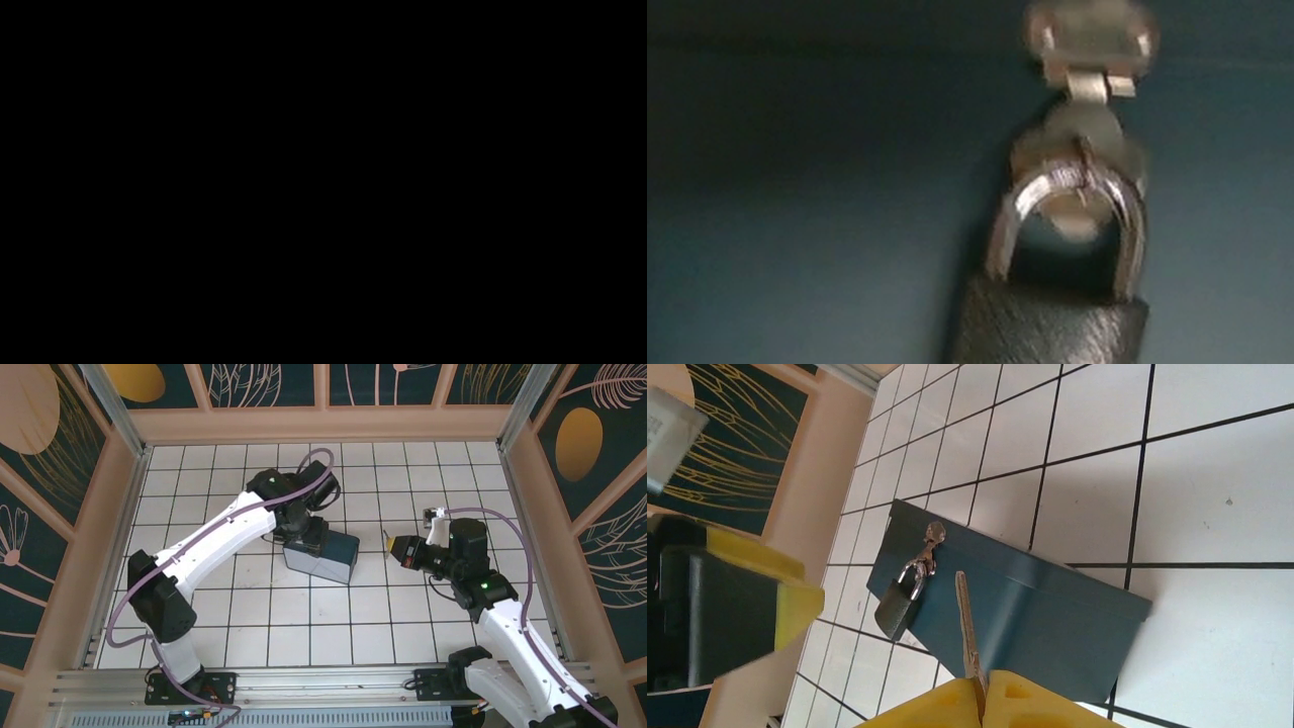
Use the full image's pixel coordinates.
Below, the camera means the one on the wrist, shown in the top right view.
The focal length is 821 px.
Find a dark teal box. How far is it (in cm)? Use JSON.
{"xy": [786, 207], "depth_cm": 14.2}
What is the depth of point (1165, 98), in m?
0.139
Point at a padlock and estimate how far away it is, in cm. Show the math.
Pixel: (1040, 363)
Opposite edges: (970, 281), (1147, 325)
Size in the image = √((1147 − 970)² + (325 − 281)²) = 182 px
Physical size ≈ 3.1 cm
Distance = focal length × physical size ÷ size in the image = 821 × 3.1 ÷ 182 = 14.0 cm
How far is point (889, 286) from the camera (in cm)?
14.5
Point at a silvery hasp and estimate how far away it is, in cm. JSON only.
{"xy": [1092, 64], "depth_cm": 13.6}
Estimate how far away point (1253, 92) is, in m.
0.139
